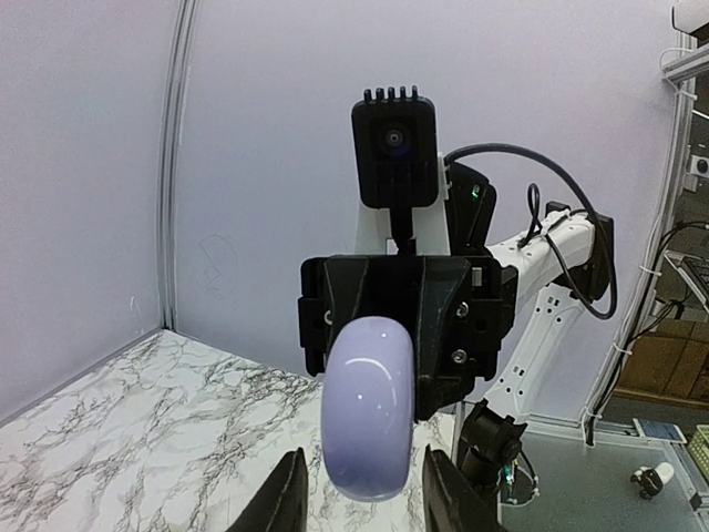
Question: What would you say the width of the purple earbud @ (368, 392) is (centimeters)?
Answer: 2.1 cm

Question: depth of the purple earbud @ (368, 392)
(in centimeters)
Answer: 7.8 cm

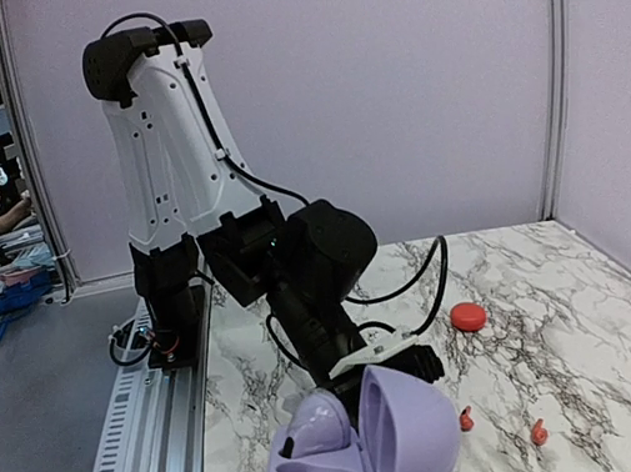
Question: What would you say the width of the lilac earbud @ (317, 430) is (centimeters)?
Answer: 1.3 cm

Question: depth of the lid @ (406, 417)
(in centimeters)
Answer: 7.5 cm

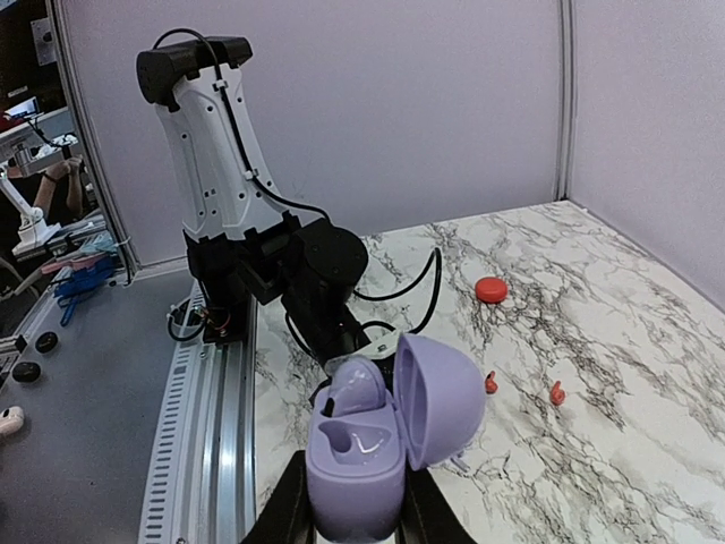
Question: depth of the lilac earbud @ (358, 384)
(in centimeters)
Answer: 9.1 cm

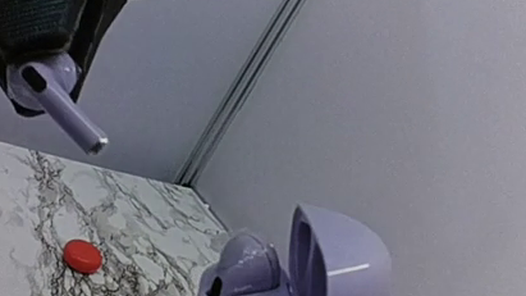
Question: depth of the lilac earbud @ (248, 269)
(in centimeters)
Answer: 8.9 cm

